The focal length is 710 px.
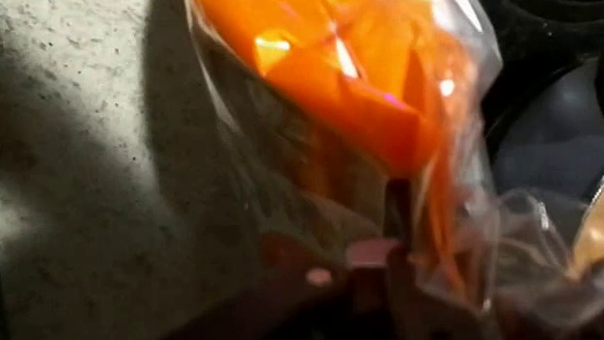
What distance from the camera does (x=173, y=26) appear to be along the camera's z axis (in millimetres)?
506

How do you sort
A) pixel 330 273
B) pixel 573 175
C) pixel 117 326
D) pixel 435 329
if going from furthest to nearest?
1. pixel 117 326
2. pixel 573 175
3. pixel 330 273
4. pixel 435 329

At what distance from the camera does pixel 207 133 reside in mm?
536

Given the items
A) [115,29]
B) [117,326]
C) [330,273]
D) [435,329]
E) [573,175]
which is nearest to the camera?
[435,329]

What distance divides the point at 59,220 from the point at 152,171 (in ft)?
0.261

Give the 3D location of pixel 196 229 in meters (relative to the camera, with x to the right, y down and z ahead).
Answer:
(-0.084, 0.047, 0.561)

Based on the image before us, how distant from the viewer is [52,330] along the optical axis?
0.557 meters

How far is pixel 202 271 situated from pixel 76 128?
0.498ft

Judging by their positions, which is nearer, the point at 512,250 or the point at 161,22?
the point at 512,250

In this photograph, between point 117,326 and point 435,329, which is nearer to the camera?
point 435,329

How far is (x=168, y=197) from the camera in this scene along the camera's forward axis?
0.547 m

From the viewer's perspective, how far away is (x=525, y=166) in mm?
472

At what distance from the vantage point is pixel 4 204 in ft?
1.709

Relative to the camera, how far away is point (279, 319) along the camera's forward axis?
0.358 feet

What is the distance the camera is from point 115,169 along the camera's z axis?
1.743 ft

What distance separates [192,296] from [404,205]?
0.455 meters

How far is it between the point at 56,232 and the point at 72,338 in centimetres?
9.1

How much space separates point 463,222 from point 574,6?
443 mm

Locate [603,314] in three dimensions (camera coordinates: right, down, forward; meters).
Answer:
(0.044, 0.021, 0.106)

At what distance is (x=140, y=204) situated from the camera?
0.544 meters

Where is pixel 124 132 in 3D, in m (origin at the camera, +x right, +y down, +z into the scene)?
(-0.132, -0.028, 0.524)

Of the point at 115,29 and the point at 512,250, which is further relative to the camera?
the point at 115,29
